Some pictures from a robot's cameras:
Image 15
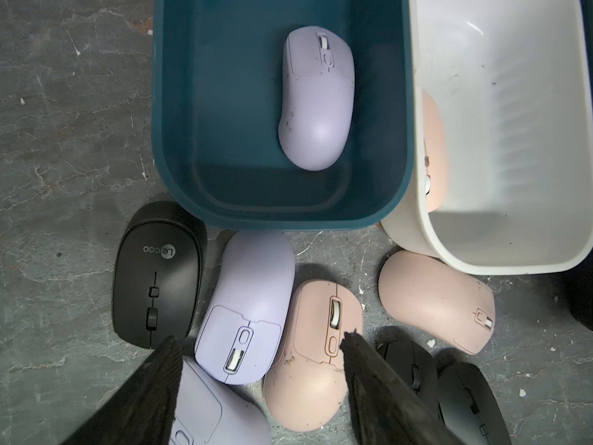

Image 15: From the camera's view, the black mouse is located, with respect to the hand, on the left.
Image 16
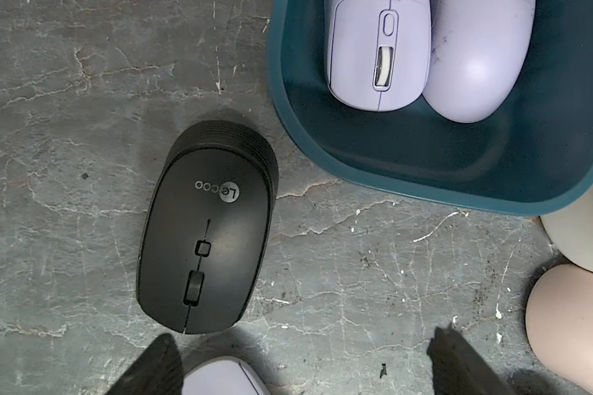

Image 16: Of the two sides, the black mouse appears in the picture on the left.
